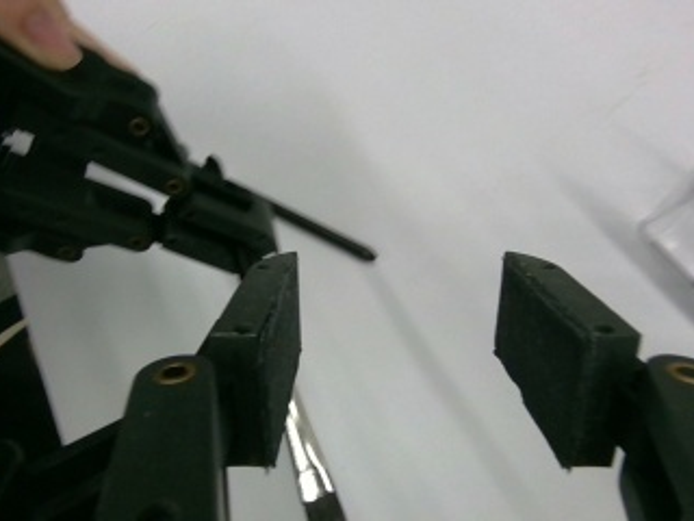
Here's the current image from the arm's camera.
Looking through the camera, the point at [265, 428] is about 0.074 m away.
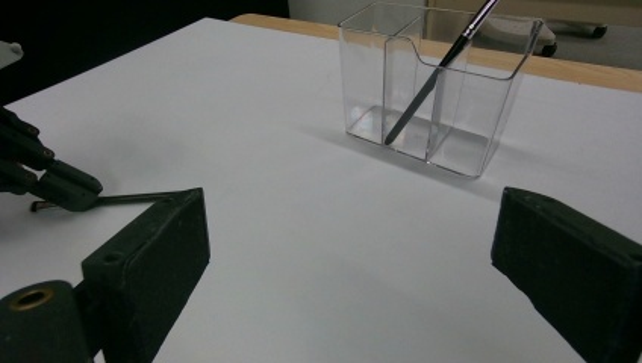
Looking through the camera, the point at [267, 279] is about 0.214 m away.
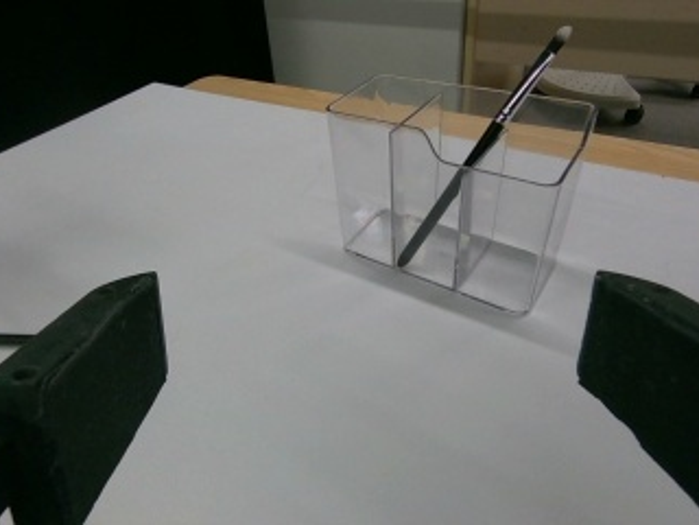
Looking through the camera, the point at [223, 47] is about 1.545 m away.
